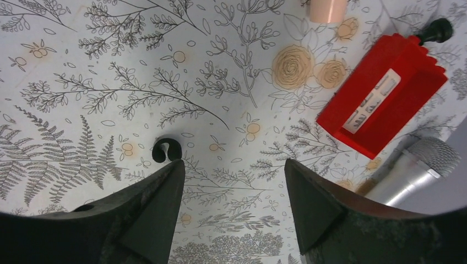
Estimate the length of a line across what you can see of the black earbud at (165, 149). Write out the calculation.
Real span ≈ 2.7 cm
Edges: (152, 152), (181, 147)
Span in the image = √((181 − 152)² + (152 − 147)²) = 29 px
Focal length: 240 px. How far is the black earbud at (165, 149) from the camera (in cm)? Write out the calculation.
Depth = focal length × real span ÷ span in the image = 240 × 2.7 ÷ 29 = 22.3 cm
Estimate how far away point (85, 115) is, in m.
0.190
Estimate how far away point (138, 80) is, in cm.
18.6
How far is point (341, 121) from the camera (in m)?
0.209
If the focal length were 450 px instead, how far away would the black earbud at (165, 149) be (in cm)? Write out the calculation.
Depth = focal length × real span ÷ span in the image = 450 × 2.7 ÷ 29 = 41.9 cm
